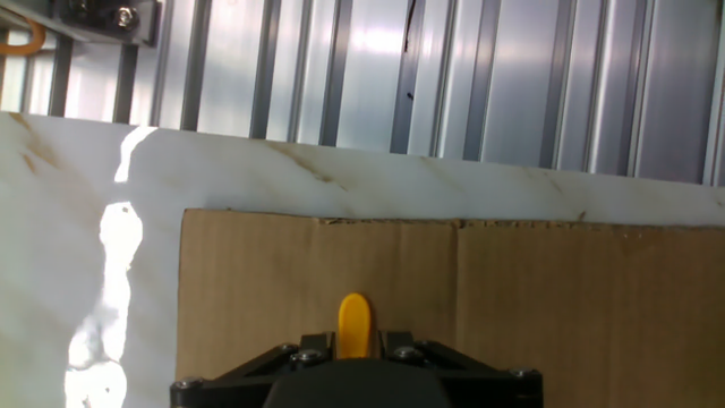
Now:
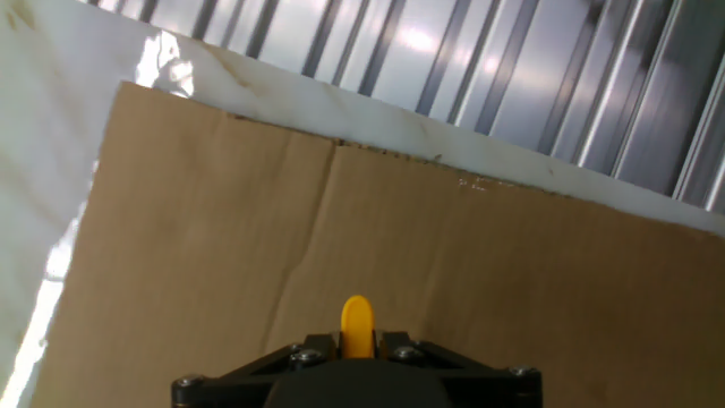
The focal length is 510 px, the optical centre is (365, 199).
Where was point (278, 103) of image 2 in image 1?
[372, 193]
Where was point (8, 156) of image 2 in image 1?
[67, 323]
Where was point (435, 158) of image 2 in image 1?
[579, 217]
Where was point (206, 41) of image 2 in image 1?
[271, 137]
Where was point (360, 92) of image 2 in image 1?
[466, 155]
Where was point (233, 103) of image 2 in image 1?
[320, 204]
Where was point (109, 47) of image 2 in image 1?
[158, 170]
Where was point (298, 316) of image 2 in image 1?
out of view
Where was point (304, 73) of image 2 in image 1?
[393, 149]
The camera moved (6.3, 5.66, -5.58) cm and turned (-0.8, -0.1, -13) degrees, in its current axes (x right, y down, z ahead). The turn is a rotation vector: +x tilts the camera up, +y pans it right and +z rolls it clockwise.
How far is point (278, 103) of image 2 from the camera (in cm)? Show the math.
In image 1: (372, 193)
Lens distortion: small
Corrected for the turn = (372, 193) rotated by (0.8, 0.1, 13) degrees = (375, 188)
Parallax in x = 375 − 278 = 97 px
Pixels from centre = 375 − 365 = 10 px
Depth = (focal length × move right − pixels from centre × move ahead) / parallax = (510 × 6.3 − 10 × (-5.58)) / 97 = (3213 − (-55.8)) / 97 = 3268.8 / 97 = 33.7 cm
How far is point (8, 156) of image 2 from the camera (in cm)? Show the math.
In image 1: (67, 323)
Lens distortion: small
Corrected for the turn = (67, 323) rotated by (0.8, 0.1, 13) degrees = (50, 246)
Parallax in y = 246 − 156 = 90 px
Pixels from centre = 246 − 199 = 47 px
Depth = (focal length × move down − pixels from centre × move ahead) / parallax = (510 × 5.66 − 47 × (-5.58)) / 90 = (2886.6 − (-262.26)) / 90 = 3148.86 / 90 = 35.0 cm
